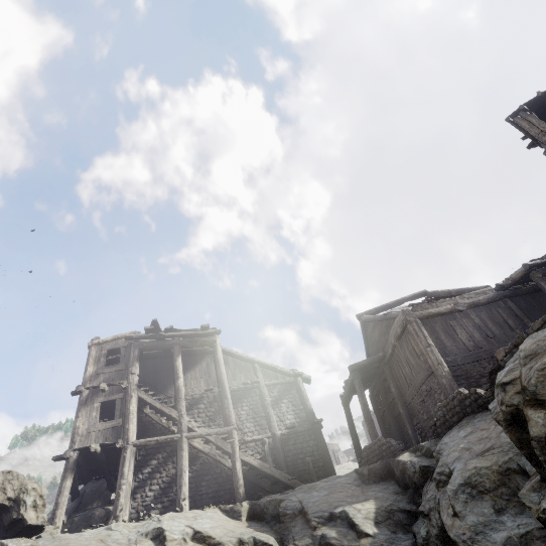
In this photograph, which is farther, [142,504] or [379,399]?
[379,399]

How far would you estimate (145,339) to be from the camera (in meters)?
18.6

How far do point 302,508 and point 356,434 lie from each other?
10.6m

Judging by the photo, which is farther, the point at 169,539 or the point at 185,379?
the point at 185,379

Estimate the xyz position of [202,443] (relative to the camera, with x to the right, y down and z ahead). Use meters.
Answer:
(-3.67, 8.83, 16.79)

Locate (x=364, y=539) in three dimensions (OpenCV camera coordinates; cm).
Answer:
(256, 760, 954)

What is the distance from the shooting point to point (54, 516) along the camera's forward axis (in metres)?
12.2

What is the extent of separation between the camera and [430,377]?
14698 millimetres

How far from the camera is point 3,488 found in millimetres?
9269

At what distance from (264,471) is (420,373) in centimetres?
844

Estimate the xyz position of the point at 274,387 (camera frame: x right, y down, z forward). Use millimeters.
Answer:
(16, 7045, 20037)

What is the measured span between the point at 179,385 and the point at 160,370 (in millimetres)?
3251

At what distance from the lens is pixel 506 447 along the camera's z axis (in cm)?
662

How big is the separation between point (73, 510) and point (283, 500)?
28.7 feet

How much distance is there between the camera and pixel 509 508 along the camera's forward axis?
588 cm

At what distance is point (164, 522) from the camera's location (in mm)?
9931

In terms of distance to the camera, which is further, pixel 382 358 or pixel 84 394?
pixel 382 358

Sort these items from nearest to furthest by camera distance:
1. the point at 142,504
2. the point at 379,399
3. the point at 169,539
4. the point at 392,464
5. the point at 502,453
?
the point at 502,453 < the point at 169,539 < the point at 392,464 < the point at 142,504 < the point at 379,399

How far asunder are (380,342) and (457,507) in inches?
540

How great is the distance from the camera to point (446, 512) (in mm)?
7084

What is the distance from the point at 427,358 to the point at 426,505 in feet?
22.9

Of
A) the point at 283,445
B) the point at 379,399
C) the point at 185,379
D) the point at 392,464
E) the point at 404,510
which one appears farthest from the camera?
the point at 379,399

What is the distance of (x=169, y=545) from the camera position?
365 inches
